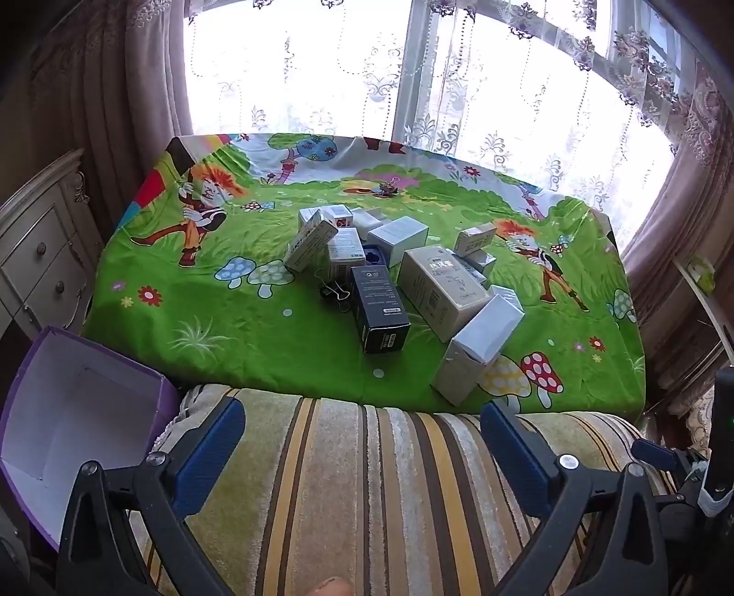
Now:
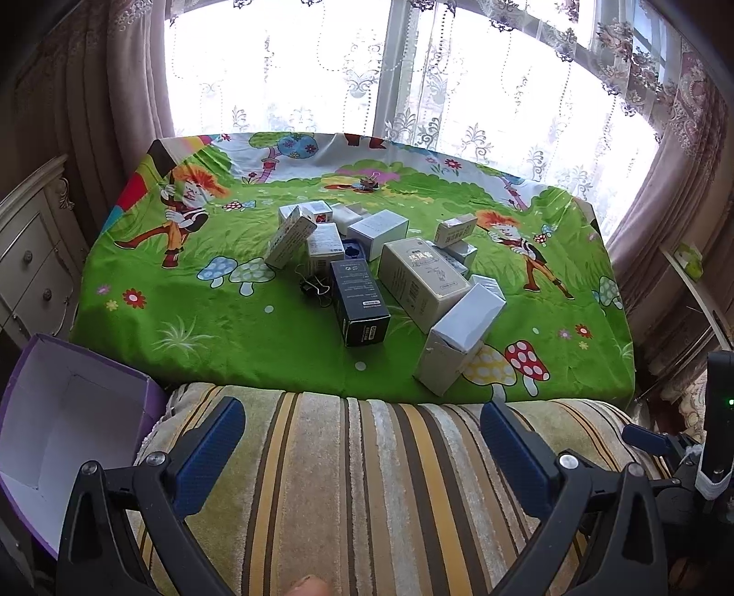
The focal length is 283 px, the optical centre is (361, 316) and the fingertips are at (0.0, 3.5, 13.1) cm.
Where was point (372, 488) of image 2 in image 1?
[389, 497]
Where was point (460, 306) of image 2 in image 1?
[480, 316]
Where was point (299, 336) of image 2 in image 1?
[318, 341]
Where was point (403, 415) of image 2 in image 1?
[420, 424]
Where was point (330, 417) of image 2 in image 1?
[349, 425]
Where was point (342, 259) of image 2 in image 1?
[363, 265]
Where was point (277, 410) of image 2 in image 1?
[295, 415]
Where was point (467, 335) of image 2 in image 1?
[486, 347]
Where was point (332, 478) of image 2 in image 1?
[350, 486]
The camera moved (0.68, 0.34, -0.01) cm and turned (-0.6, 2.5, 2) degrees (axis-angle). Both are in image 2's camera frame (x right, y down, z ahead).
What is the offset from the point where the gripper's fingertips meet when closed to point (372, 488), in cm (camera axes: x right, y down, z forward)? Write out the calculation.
Same point in image 1: (389, 497)
Lens distortion: too large to triangulate
Estimated depth ≈ 12.7 cm
Right of the camera ≈ 0.6 cm
Down from the camera ≈ 8.9 cm
From the fingertips = (right, down, depth) − fingertips = (0.6, 8.9, 12.7) − (0.0, 3.5, 13.1) = (0.6, 5.4, -0.4) cm
Between the fingers? no
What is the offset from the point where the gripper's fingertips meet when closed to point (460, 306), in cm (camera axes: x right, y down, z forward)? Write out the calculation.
Same point in image 1: (480, 316)
Lens distortion: small
With the camera's turn undone = (480, 316) rotated by (0.6, -2.5, -2) degrees = (466, 309)
Disparity in x = 466 − 460 = 6 px, too small to triangulate
Estimated depth ≈ 22.6 cm
Right of the camera ≈ 8.2 cm
Down from the camera ≈ -0.9 cm
From the fingertips = (right, down, depth) − fingertips = (8.2, -0.9, 22.6) − (0.0, 3.5, 13.1) = (8.2, -4.4, 9.5) cm
Between the fingers? no
